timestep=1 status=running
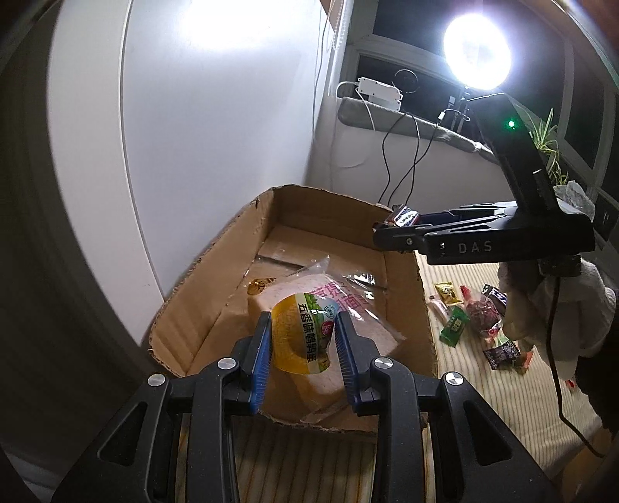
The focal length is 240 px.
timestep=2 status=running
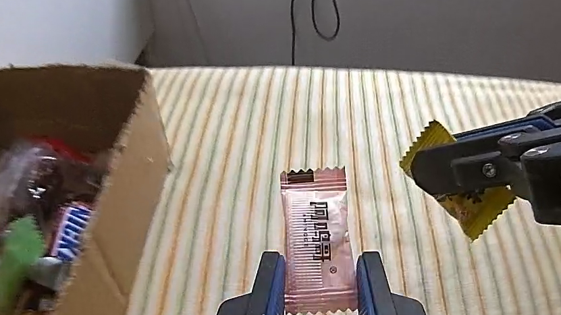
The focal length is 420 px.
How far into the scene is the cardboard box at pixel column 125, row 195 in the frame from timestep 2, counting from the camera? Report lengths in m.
It's 0.163 m away.
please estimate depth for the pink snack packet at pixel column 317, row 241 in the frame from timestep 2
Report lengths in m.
That's 0.123 m.
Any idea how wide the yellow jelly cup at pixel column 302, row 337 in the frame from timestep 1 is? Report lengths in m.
Looks like 0.029 m.
